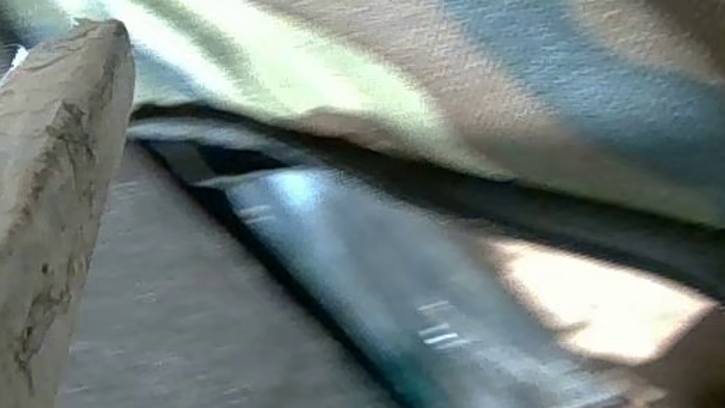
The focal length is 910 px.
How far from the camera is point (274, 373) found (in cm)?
75.1

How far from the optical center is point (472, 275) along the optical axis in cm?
70.1

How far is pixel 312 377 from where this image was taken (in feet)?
2.534

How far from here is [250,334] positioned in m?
0.734

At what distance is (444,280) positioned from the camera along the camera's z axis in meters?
0.706

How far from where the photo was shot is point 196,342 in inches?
27.81

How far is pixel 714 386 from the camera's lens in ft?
2.018
